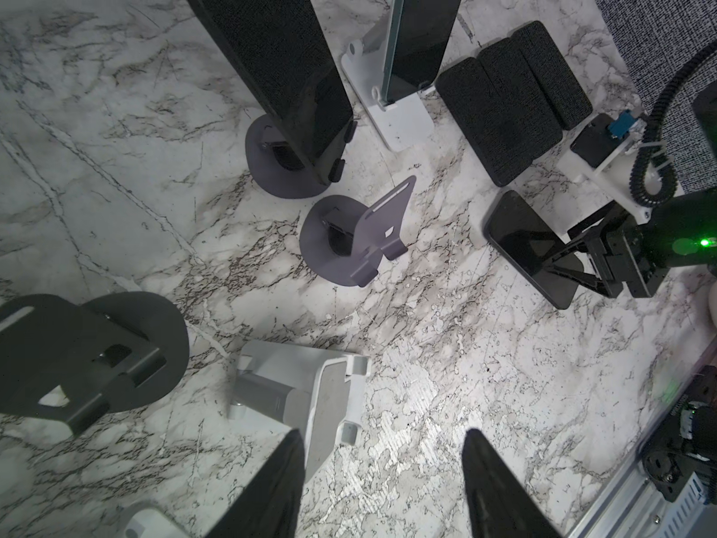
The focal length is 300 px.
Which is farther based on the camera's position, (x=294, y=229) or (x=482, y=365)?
(x=482, y=365)

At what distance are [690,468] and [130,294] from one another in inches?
26.65

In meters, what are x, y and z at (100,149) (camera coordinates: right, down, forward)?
(-0.206, -0.089, 0.262)

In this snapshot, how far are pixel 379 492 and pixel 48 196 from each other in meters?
0.352

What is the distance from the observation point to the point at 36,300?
0.470 feet

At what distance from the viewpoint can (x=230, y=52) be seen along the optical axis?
0.153m

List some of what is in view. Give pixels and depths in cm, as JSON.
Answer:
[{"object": "dark phone", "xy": [278, 70], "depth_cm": 18.1}, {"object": "white stand", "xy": [399, 117], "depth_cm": 33.0}, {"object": "purple-grey stand", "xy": [358, 238], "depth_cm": 21.5}, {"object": "dark grey stand", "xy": [274, 175], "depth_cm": 29.3}, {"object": "black stand", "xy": [56, 354], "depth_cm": 16.3}]

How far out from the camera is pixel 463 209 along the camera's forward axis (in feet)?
1.124

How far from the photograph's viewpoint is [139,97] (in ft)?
0.902

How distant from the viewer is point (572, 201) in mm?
391

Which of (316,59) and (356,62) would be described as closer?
(316,59)

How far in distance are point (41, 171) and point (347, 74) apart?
0.883 ft

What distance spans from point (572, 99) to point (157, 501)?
625 mm

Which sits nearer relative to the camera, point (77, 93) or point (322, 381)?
point (322, 381)

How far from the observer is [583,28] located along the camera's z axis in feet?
1.484

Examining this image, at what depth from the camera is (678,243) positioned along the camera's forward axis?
0.228 m

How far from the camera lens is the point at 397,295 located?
306mm

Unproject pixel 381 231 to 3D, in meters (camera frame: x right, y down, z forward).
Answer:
(0.019, -0.027, 0.233)
